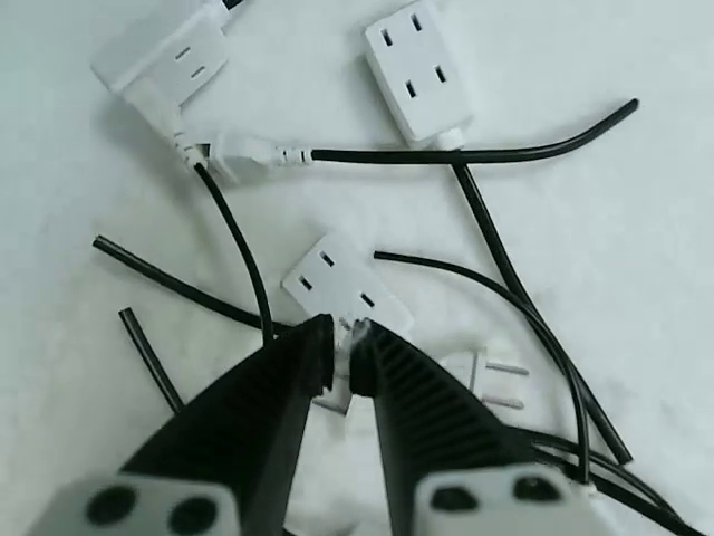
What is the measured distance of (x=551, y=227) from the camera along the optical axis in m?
0.198

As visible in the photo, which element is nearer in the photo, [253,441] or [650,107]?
[253,441]

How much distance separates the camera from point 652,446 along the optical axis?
0.190 m

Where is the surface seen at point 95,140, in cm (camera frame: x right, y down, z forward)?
(-12.3, -5.8, 22.9)

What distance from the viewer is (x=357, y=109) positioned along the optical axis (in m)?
0.212

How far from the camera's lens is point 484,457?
0.086 m

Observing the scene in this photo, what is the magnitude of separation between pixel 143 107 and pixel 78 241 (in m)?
0.070

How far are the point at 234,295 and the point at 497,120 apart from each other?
13.1cm

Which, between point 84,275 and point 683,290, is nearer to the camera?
point 683,290

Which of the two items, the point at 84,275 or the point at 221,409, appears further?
the point at 84,275

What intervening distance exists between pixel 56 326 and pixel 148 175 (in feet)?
0.263

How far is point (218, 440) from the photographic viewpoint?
9.0 cm

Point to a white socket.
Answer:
(335,274)

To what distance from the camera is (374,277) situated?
191mm

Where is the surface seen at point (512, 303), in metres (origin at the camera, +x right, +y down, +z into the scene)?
(0.056, 0.013, 0.194)

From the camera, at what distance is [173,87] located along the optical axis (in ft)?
0.697

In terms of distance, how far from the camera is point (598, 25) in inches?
7.83

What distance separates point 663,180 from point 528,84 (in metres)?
0.064
